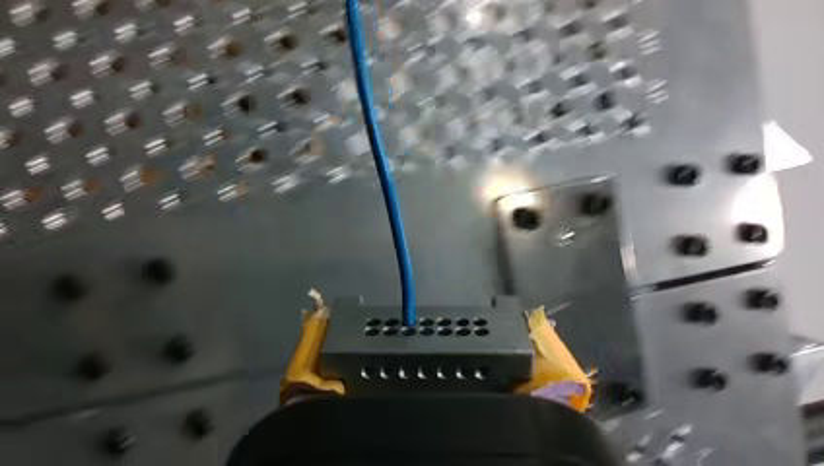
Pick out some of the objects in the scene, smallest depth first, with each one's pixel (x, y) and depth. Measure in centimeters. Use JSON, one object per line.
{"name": "black bolt", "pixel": [67, 288], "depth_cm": 20.8}
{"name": "perforated metal sheet", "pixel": [177, 177], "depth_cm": 21.1}
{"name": "black bolt", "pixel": [90, 367], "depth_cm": 21.2}
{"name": "black bolt", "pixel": [158, 270], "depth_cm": 21.3}
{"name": "black bolt", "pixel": [119, 441], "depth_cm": 21.7}
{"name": "black bolt", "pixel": [179, 348], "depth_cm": 21.7}
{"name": "black bolt", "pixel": [199, 424], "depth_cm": 22.1}
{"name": "black bolt", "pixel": [527, 218], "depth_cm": 23.2}
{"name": "black bolt", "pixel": [591, 204], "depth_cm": 23.4}
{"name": "black bolt", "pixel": [681, 175], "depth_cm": 24.4}
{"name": "black bolt", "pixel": [743, 164], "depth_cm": 24.7}
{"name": "black bolt", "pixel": [688, 245], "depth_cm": 24.8}
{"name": "black bolt", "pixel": [704, 313], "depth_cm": 25.2}
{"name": "black bolt", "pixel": [756, 233], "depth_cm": 25.2}
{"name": "black bolt", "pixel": [712, 379], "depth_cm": 25.4}
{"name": "black bolt", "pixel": [766, 299], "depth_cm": 25.6}
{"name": "black bolt", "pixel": [774, 364], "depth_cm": 25.9}

